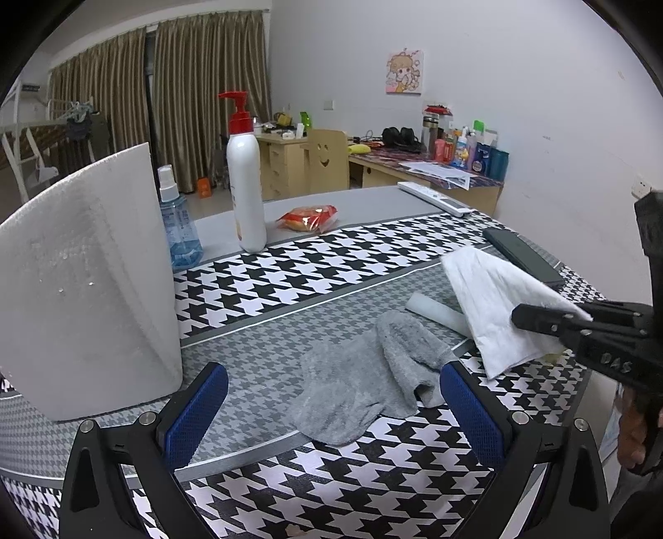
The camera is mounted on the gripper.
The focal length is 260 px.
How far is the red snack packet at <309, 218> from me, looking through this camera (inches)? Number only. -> 13.6
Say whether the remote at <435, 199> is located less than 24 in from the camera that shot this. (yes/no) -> Yes.
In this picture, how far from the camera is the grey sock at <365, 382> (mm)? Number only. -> 165
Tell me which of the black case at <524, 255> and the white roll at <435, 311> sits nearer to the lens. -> white roll
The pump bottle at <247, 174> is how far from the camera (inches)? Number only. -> 9.8
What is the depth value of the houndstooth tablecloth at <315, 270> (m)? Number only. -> 0.283
